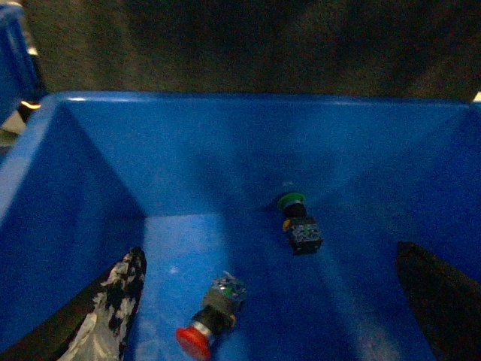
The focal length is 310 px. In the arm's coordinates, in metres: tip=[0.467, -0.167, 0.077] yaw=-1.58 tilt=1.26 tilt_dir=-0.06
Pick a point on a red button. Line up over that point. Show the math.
Red button: at (204, 325)
Where the gripper would land: below the picture
Offset right in the picture ~ -0.018 m
Offset up in the picture ~ 0.035 m
Picture right, in the arm's axes = (cos(yaw), sin(yaw)) = (cos(-1.58), sin(-1.58)) = (-0.009, -1.000)
Picture up, in the arm's axes = (-sin(yaw), cos(yaw)) = (1.000, -0.009)
Move = offset right * picture right + offset up * picture up = -0.018 * (-0.009, -1.000) + 0.035 * (1.000, -0.009) = (0.035, 0.018) m
Target = tip + move = (0.467, -0.167) + (0.035, 0.018) = (0.502, -0.149) m
Length of the move = sqrt(0.035**2 + 0.018**2) = 0.039 m
Lined up already (within 0.02 m)? 0.039 >= 0.02, so no
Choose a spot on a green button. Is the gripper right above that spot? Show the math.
Green button: at (299, 223)
Where the gripper would land: below the picture
Offset right in the picture ~ 0.085 m
Offset up in the picture ~ 0.154 m
Picture right, in the arm's axes = (cos(yaw), sin(yaw)) = (cos(-1.58), sin(-1.58)) = (-0.009, -1.000)
Picture up, in the arm's axes = (-sin(yaw), cos(yaw)) = (1.000, -0.009)
Move = offset right * picture right + offset up * picture up = 0.085 * (-0.009, -1.000) + 0.154 * (1.000, -0.009) = (0.153, -0.086) m
Target = tip + move = (0.467, -0.167) + (0.153, -0.086) = (0.620, -0.253) m
Length of the move = sqrt(0.153**2 + (-0.086)**2) = 0.176 m
Lined up (within 0.02 m)? 0.176 >= 0.02, so no
